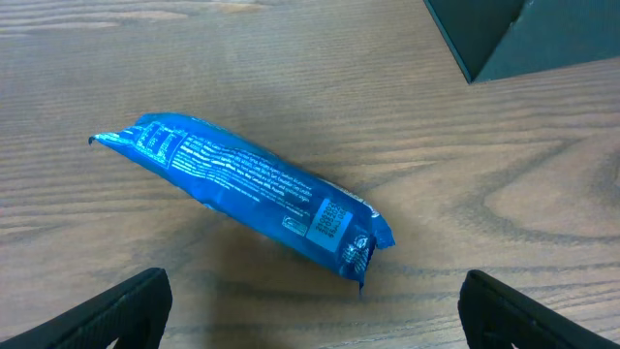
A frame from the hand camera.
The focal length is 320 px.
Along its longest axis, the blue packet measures 155 mm.
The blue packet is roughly 43 mm across.
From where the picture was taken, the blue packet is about 175 mm away.
